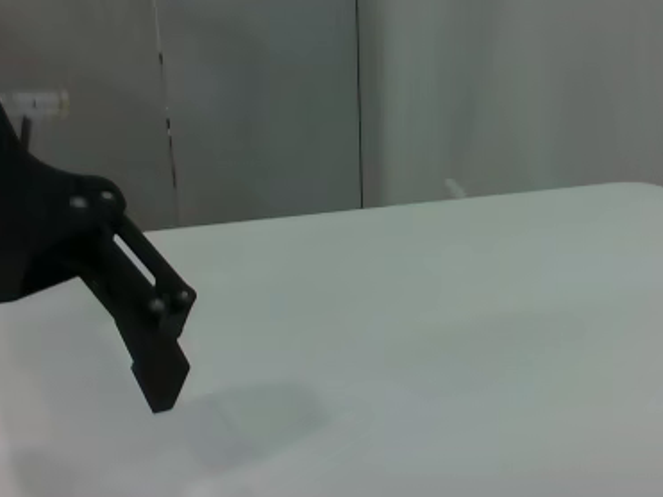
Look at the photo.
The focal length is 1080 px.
Estimate the camera's range to point column 392, row 272.
[A] 258.4 centimeters [B] 66.1 centimeters [C] 130.7 centimeters
Answer: B
For this image, determine the depth of point column 267, row 322.
[A] 126.8 centimeters [B] 28.6 centimeters [C] 60.2 centimeters [D] 13.6 centimeters
Answer: C
depth of point column 395, row 186
[A] 156.0 centimeters [B] 642.0 centimeters [C] 76.9 centimeters [D] 316.5 centimeters
Answer: A
Which sits closer to the camera, point column 526, row 258 or point column 174, row 370, in this frame?
[A] point column 526, row 258 [B] point column 174, row 370
Answer: B
So how far is point column 174, row 370 from point column 83, row 231?
[A] 2.4 centimeters [B] 5.2 centimeters [C] 23.8 centimeters [D] 11.1 centimeters
Answer: B
Quick check: how far is point column 526, row 258 from point column 267, row 322?
[A] 9.8 centimeters [B] 18.1 centimeters [C] 5.2 centimeters [D] 2.8 centimeters
Answer: B
What is the Euclidean distance between point column 392, row 272 and point column 395, row 186?
[A] 190.5 centimeters [B] 43.2 centimeters [C] 90.7 centimeters [D] 400.0 centimeters
Answer: C
Point column 510, row 492 nearer to the lens than point column 83, row 231?
[A] Yes [B] No
Answer: B
